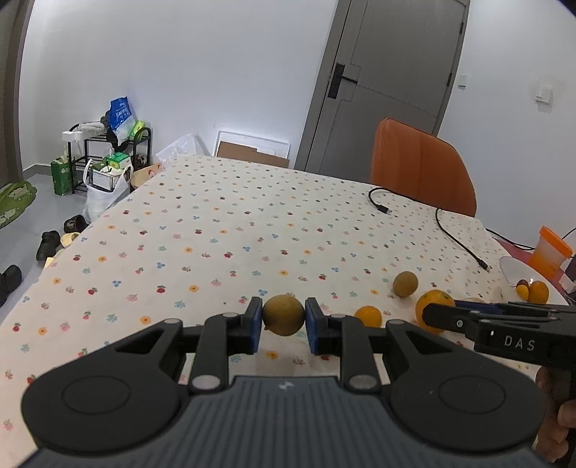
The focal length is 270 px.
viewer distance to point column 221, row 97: 1461mm.
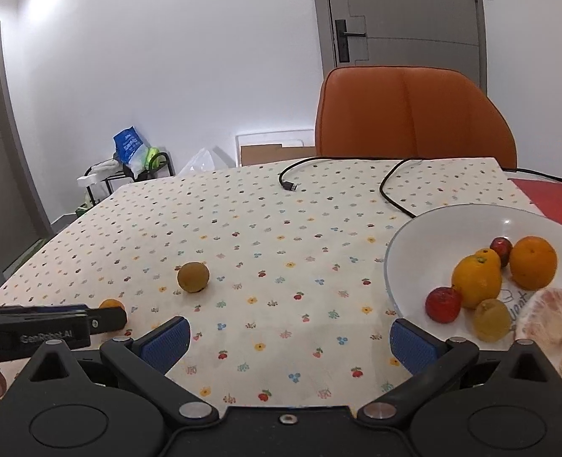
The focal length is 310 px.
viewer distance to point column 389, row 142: 586mm.
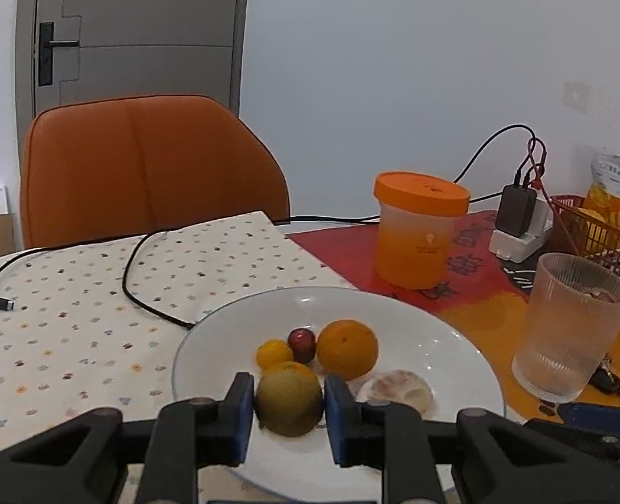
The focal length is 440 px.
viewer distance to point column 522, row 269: 550mm.
